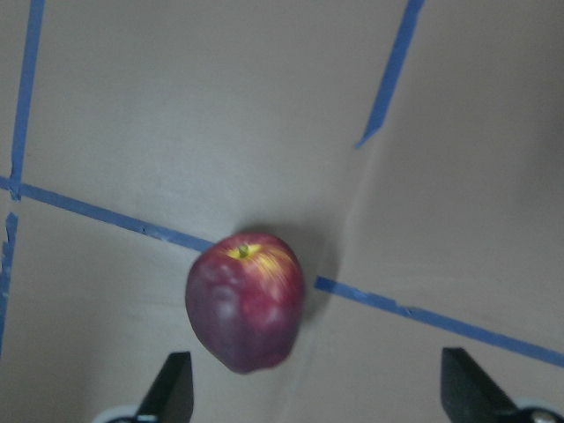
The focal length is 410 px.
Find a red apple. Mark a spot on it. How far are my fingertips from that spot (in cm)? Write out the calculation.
Where the fingertips would meet: pixel (313, 359), depth ≈ 16.0 cm
Red apple: pixel (245, 291), depth ≈ 24.0 cm
Ahead = object depth - fingertip depth = 24.0 - 16.0 = 8.0 cm
Right of the fingertips ≈ -3.4 cm
Down from the fingertips ≈ -1.1 cm
Total distance = √(ahead² + right² + down²) = √(8.0² + (-3.4)² + (-1.1)²) = 8.8 cm
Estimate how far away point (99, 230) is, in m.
0.31
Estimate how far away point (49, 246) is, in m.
0.32
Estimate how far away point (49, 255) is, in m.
0.32
